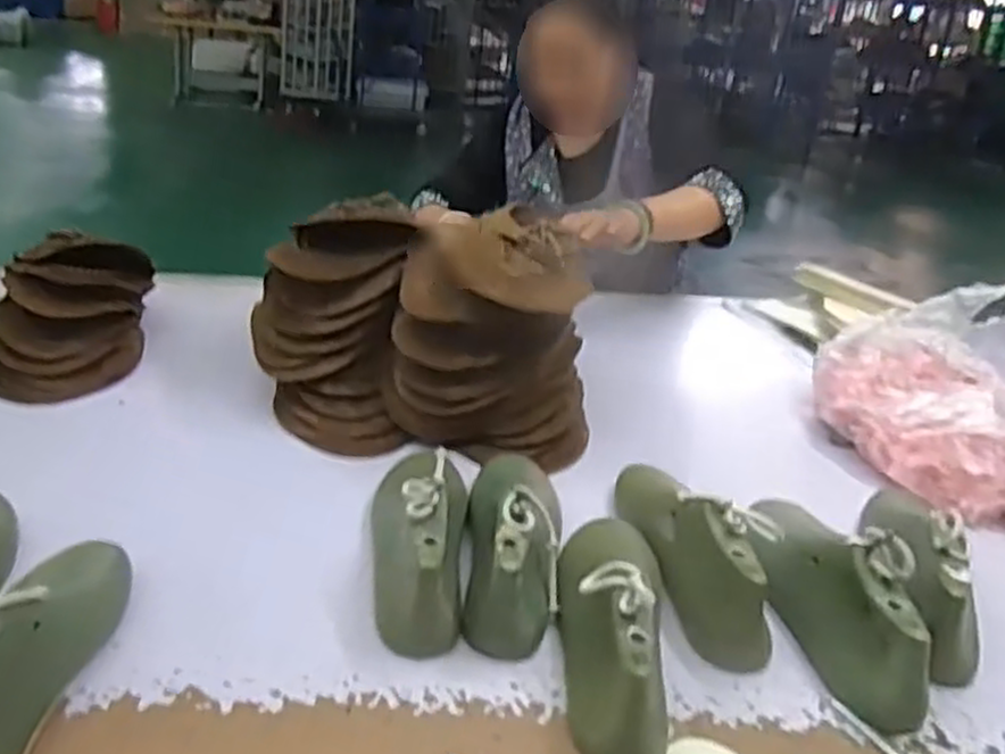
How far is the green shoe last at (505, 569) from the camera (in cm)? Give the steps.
Opposite edges: (519, 454), (506, 660)
True size ≈ 17.8 cm
Apparent size = √((519 − 506)² + (660 − 454)²) = 206 px
Focal length ≈ 850 px
Depth = focal length × true size / apparent size = 850 × 17.8 / 206 = 73.4 cm
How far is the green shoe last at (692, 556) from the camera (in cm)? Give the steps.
Opposite edges: (636, 464), (756, 671)
True size ≈ 21.0 cm
Apparent size = √((756 − 636)² + (671 − 464)²) = 239 px
Depth = focal length × true size / apparent size = 850 × 21.0 / 239 = 74.7 cm
